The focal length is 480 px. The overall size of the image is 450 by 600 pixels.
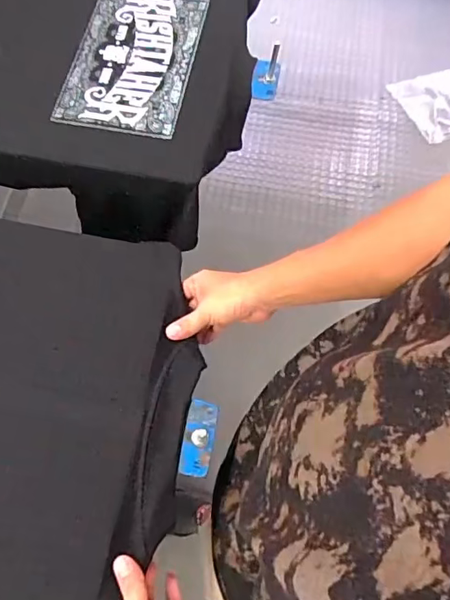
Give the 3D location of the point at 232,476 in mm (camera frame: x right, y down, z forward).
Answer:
(5, 197, 559)

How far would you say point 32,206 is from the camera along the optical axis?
0.754 m

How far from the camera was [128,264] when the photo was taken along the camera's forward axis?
0.560 metres

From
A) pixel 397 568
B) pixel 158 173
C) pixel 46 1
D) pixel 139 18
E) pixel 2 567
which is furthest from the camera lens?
pixel 46 1

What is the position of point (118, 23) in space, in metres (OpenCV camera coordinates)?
(-0.161, -0.416, 0.675)

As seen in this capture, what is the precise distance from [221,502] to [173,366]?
0.166 metres

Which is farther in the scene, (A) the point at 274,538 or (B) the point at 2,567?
(B) the point at 2,567

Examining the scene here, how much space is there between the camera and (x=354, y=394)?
12.48 inches

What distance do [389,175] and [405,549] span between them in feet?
5.027

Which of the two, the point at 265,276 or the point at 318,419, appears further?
the point at 265,276

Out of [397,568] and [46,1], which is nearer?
[397,568]

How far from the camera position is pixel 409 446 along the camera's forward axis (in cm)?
25.6

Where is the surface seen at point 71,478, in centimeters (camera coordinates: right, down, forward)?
(-15.8, 17.8, 47.9)

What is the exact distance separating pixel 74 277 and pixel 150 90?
0.295 metres

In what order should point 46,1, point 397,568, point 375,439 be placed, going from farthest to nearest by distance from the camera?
1. point 46,1
2. point 375,439
3. point 397,568

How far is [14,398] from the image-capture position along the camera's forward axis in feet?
1.584

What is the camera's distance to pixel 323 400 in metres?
0.346

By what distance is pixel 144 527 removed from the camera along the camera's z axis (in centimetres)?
47.8

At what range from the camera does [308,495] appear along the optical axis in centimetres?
32.0

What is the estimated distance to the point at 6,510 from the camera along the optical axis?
46.2 centimetres

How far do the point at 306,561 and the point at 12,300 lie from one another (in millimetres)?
402

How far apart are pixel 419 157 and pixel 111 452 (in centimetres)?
150.1

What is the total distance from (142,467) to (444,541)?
0.336m
